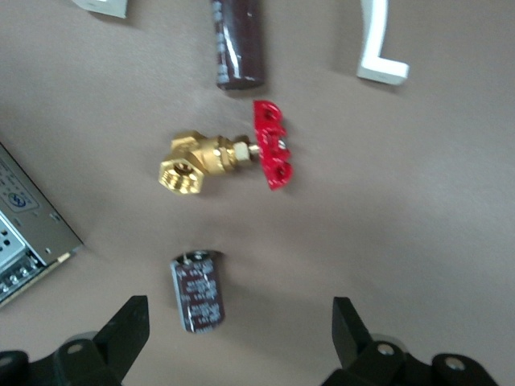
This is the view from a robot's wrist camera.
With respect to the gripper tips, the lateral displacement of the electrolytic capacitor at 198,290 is 2.9 centimetres left.
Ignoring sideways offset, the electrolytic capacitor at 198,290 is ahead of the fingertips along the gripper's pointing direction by 3.3 centimetres.
